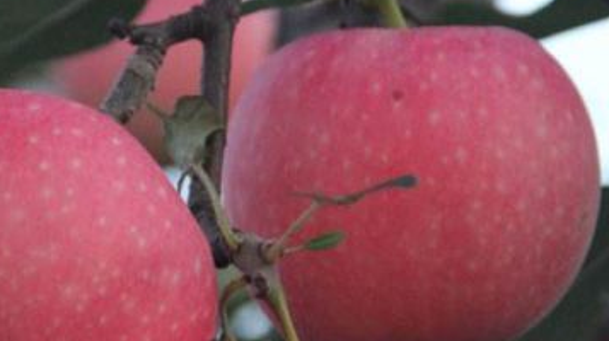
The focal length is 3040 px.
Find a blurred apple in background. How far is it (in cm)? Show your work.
Position in the image: (176, 62)
Edge pixels: (63, 94), (270, 14)
Size in the image = √((270 - 63)² + (94 - 14)²) = 222 px
Real size ≈ 7.9 cm
Distance from the camera = focal length × real size / size in the image = 3040 × 7.9 / 222 = 108.2 cm
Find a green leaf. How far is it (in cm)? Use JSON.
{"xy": [45, 11], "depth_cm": 76.5}
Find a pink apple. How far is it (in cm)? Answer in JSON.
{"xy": [4, 294], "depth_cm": 57.3}
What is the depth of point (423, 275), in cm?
63.9
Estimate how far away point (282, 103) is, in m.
0.652
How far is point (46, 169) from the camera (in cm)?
58.3
